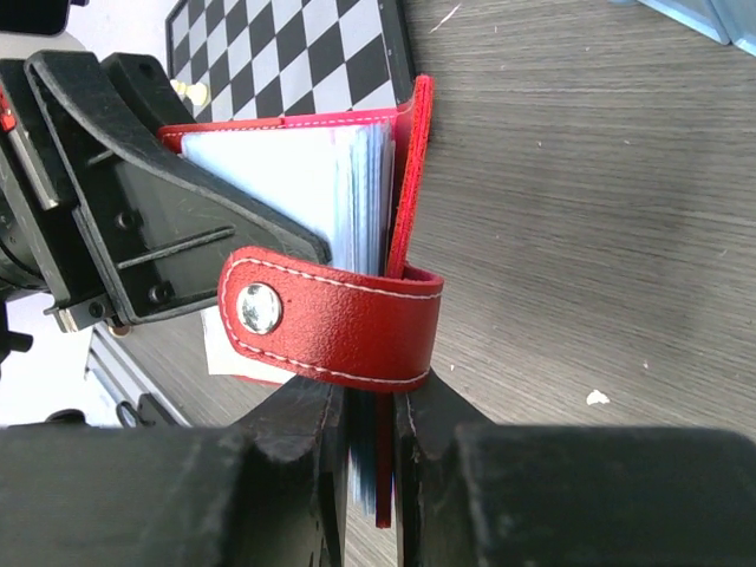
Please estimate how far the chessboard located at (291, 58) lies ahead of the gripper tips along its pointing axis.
30.2 cm
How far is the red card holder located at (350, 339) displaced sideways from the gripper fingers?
left: 0.3 cm
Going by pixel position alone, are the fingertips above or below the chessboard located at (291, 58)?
below
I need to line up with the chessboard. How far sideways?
left: 6.9 cm
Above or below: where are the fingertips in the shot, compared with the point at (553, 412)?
above
